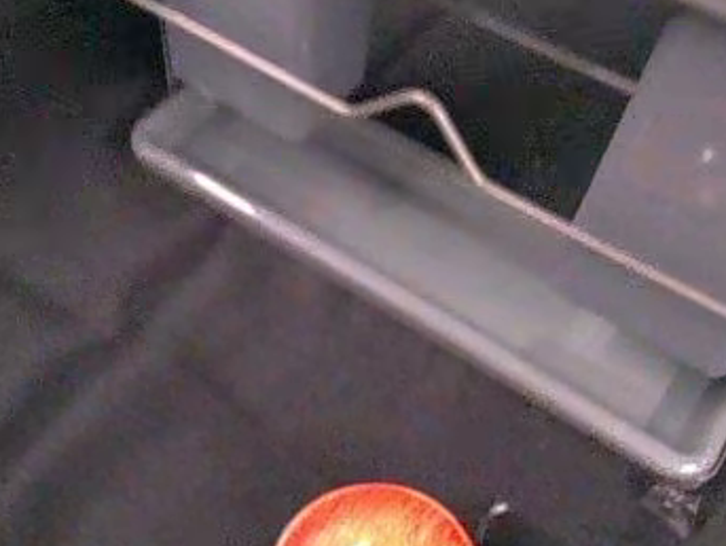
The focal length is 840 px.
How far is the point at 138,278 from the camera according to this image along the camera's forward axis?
0.32 metres

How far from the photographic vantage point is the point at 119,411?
0.28m

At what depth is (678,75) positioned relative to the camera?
0.640 feet

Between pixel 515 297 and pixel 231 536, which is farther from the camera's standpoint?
pixel 515 297

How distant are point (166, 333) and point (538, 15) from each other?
23.9 cm

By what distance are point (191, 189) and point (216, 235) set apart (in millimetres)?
22

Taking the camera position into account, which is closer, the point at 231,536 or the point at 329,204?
the point at 231,536

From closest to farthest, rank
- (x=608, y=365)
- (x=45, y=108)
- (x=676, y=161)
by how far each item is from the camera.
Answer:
(x=676, y=161) < (x=608, y=365) < (x=45, y=108)

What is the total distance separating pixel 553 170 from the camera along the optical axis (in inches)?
14.61

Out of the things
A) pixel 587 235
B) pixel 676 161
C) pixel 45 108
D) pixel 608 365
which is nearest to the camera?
pixel 676 161

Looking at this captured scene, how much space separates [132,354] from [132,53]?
155mm

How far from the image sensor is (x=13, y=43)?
37.8cm

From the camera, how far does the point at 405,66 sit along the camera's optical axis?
15.61 inches

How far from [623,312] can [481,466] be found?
0.226 ft

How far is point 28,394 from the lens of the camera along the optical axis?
284mm

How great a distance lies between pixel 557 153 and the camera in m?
0.38

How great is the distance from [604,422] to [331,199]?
0.429 ft

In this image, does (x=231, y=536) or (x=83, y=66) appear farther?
(x=83, y=66)

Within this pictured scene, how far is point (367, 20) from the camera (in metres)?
0.28

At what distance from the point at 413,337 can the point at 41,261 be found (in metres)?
0.15

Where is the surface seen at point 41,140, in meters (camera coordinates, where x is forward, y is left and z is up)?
(0.348, 0.136, 0.056)

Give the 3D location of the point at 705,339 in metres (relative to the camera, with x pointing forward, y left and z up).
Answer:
(0.249, -0.098, -0.020)

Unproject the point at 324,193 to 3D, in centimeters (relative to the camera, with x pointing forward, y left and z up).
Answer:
(33.1, 1.5, 3.0)
